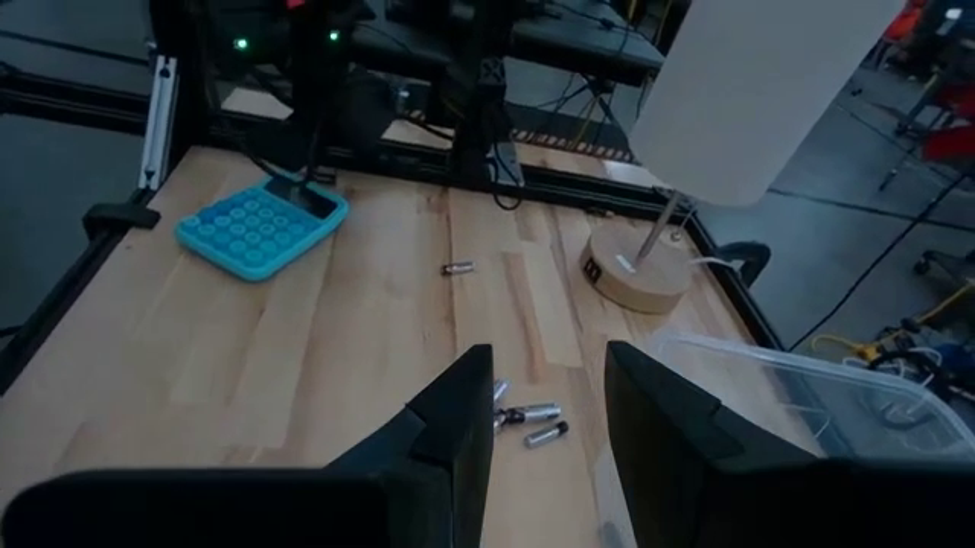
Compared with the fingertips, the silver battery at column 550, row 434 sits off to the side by 39 millimetres right.
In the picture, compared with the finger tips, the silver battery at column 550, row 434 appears lower.
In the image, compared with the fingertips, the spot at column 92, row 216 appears higher.
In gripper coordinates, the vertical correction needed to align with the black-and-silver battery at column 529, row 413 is 215 millimetres down.
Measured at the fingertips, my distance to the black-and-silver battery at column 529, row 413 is 352 millimetres.
